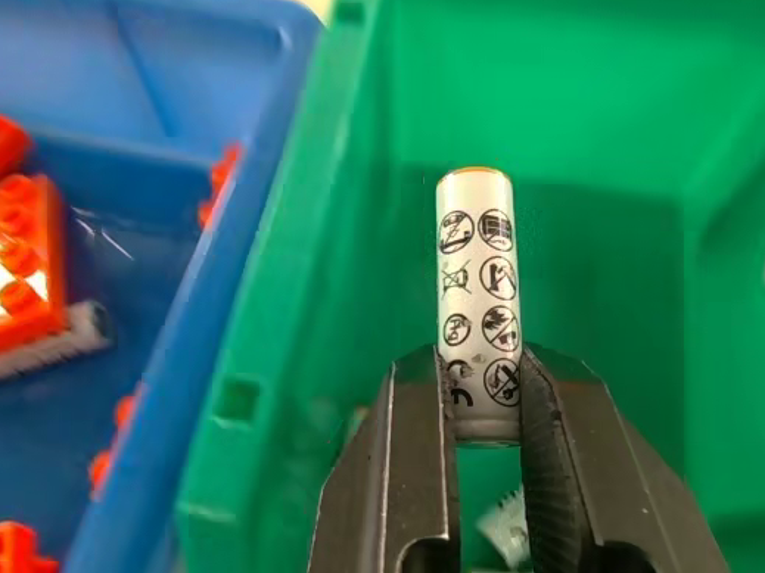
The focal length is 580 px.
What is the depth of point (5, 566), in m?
0.130
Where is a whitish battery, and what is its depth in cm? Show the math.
Pixel: (478, 304)
Edges: (438, 305), (519, 303)
Apparent size = √((519 - 438)² + (305 - 303)²) = 81 px
Actual size ≈ 1.3 cm
Distance = focal length · actual size / apparent size = 580 · 1.3 / 81 = 9.3 cm
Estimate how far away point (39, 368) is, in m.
0.197
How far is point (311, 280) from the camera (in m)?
0.118
